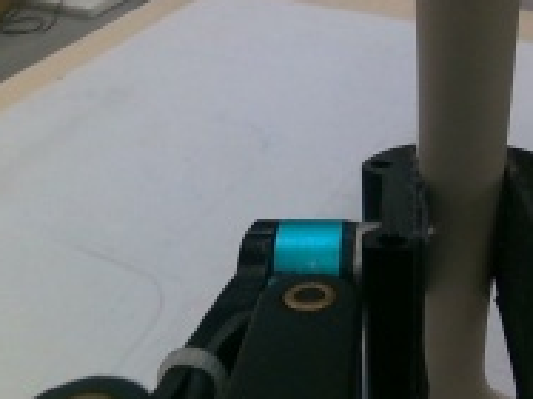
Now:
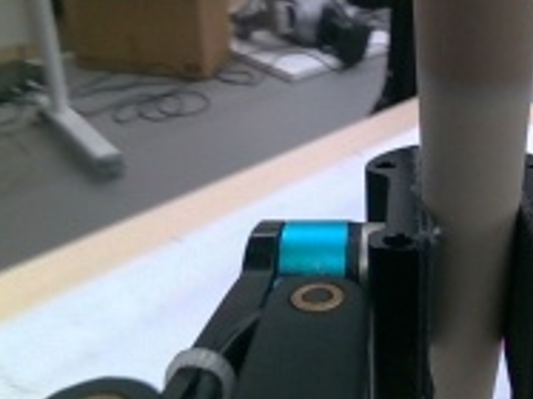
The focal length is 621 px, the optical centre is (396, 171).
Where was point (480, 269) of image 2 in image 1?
moved
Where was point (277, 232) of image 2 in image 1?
on the gripper
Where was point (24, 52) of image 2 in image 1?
out of view
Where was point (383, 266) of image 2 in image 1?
on the gripper
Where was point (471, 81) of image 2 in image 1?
moved
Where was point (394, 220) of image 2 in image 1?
on the gripper
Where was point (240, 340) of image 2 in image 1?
on the gripper
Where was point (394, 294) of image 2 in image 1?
on the gripper
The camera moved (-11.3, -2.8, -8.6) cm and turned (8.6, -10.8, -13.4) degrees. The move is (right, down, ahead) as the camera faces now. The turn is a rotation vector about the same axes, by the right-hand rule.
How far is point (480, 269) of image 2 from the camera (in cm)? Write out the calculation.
In image 1: it moved, so can't triangulate
Estimated depth ≈ 8.9 cm
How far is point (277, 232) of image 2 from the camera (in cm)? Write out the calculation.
In image 1: it moves with the camera, so can't triangulate
Estimated depth ≈ 8.7 cm
